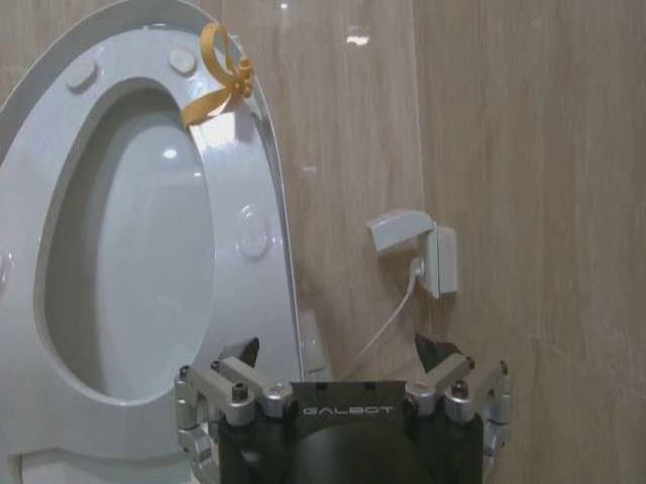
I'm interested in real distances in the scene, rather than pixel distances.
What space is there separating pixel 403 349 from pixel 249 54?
52.9cm

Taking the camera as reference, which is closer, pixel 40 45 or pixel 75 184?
pixel 75 184

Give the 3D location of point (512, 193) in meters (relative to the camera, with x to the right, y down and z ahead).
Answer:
(0.237, -0.054, 0.416)

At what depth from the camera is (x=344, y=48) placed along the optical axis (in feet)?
2.121

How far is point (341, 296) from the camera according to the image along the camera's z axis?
636 mm

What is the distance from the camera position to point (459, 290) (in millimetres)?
587

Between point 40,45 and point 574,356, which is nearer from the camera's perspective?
point 574,356

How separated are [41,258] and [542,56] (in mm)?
581

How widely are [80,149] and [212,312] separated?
0.802 ft

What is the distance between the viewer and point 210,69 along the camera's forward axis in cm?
36.3

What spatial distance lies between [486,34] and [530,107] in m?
0.122

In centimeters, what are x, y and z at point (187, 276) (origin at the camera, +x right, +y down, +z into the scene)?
(-18.5, 2.7, 42.9)

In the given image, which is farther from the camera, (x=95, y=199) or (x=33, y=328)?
(x=95, y=199)

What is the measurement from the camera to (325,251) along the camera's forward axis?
636mm

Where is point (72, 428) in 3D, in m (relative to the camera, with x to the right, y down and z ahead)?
(-0.279, 0.146, 0.352)

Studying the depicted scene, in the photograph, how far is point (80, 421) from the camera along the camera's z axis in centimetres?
35.2

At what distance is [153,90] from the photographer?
44.1 centimetres

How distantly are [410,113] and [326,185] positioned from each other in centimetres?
20.0

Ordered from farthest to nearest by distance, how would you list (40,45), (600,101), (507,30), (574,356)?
(40,45) > (507,30) > (574,356) > (600,101)

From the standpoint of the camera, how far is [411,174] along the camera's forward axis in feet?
2.123

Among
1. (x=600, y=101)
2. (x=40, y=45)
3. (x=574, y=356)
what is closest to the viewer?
(x=600, y=101)

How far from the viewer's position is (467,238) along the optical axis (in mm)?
543

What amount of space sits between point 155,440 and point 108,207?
23.8 cm
